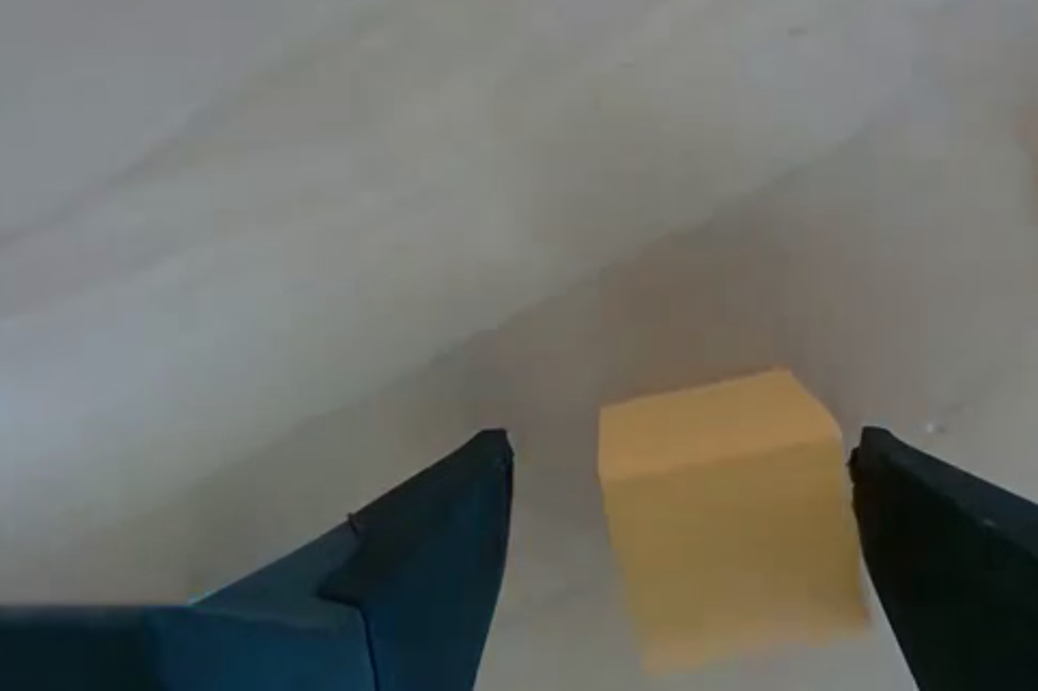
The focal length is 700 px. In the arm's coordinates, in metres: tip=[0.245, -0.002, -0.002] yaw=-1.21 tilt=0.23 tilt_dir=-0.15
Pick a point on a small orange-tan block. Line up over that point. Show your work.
Small orange-tan block: at (731, 515)
Going straight down, the gripper lands at: (671, 467)
Offset right in the image ≈ 0.004 m
Offset up in the image ≈ 0.000 m
Image right, in the arm's axes = (cos(yaw), sin(yaw)) = (cos(-1.21), sin(-1.21)) = (0.353, -0.936)
Image up, in the arm's axes = (-sin(yaw), cos(yaw)) = (0.936, 0.353)
Move = offset right · image right + offset up · image up = 0.004 · (0.353, -0.936) + 0.000 · (0.936, 0.353) = (0.001, -0.004) m
New position = tip + move = (0.245, -0.002) + (0.001, -0.004) = (0.246, -0.006) m
Distance to move = √(0.001² + (-0.004)²) = 0.004 m
Lined up before moving (within 0.02 m)? 0.004 < 0.02, so yes
